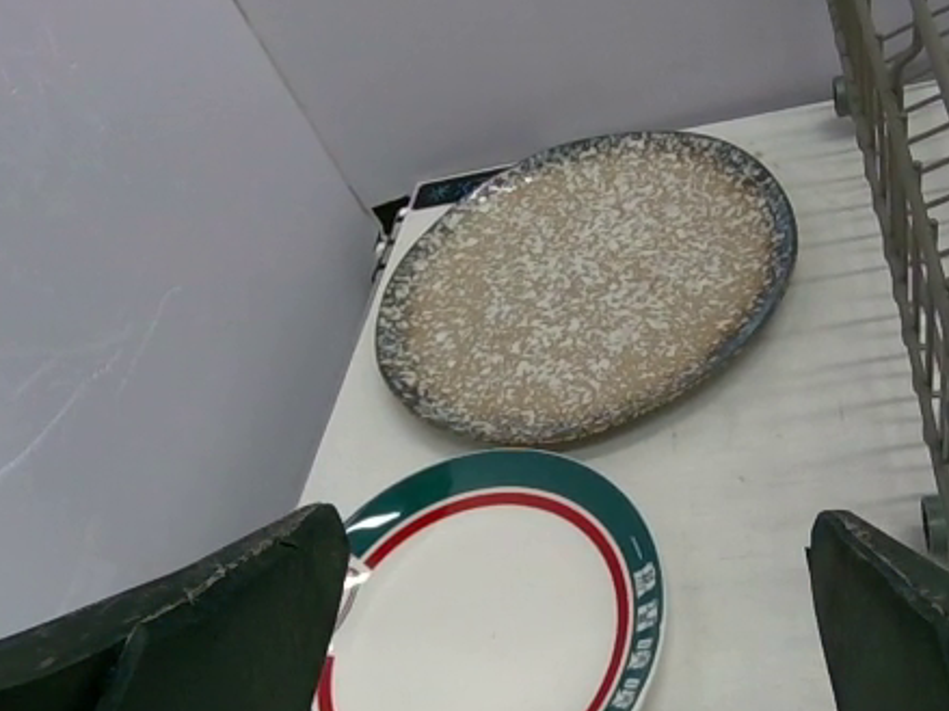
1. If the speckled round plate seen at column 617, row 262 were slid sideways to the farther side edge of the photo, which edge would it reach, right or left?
left
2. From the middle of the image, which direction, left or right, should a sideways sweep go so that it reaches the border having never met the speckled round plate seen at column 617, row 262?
left
